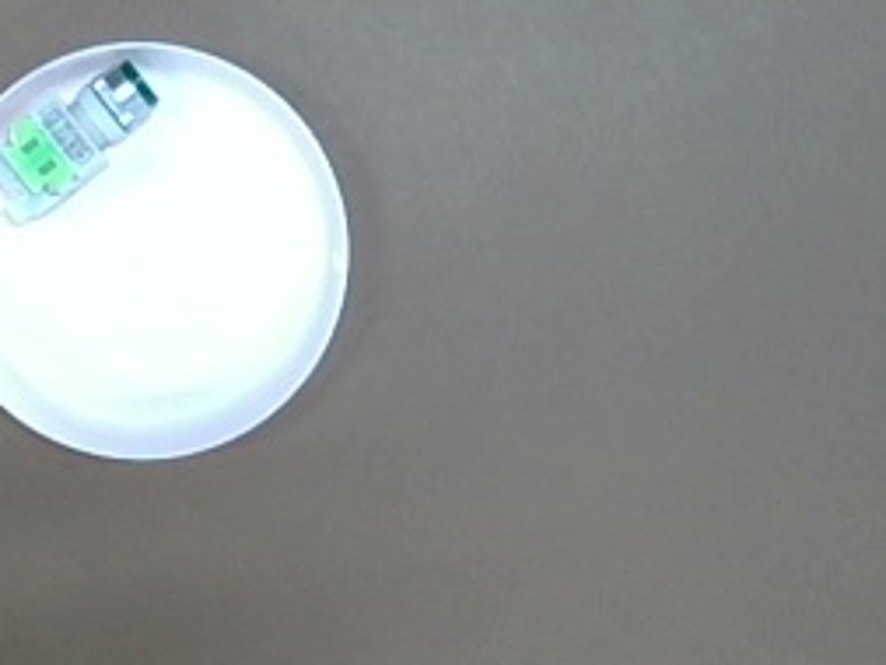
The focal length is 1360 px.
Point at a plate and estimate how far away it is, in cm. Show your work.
Pixel: (145, 320)
Edges: (141, 43), (141, 456)
Apparent span = 456 - 43 = 413 px
Real span: about 18.3 cm
Depth = focal length * real span / apparent span = 1360 * 18.3 / 413 = 60.3 cm
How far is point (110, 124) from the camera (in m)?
0.573
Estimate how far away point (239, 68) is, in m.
0.593
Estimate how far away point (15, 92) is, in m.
0.593
